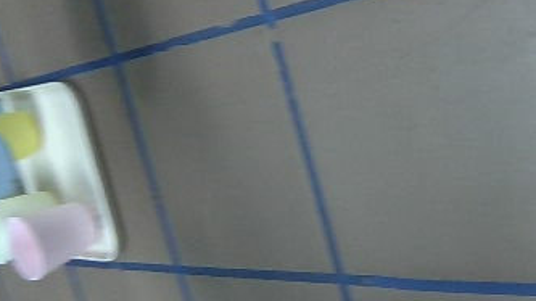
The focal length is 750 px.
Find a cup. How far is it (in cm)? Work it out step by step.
Position in the image: (49, 235)
Edge pixels: (12, 251), (98, 229)
Apparent span = sqrt((98 - 12)^2 + (251 - 229)^2) = 89 px
Actual span ≈ 9.9 cm
Distance = focal length * actual span / apparent span = 750 * 9.9 / 89 = 83.4 cm
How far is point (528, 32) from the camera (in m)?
0.493
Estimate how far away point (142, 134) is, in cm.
80.2
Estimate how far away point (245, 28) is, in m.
0.661
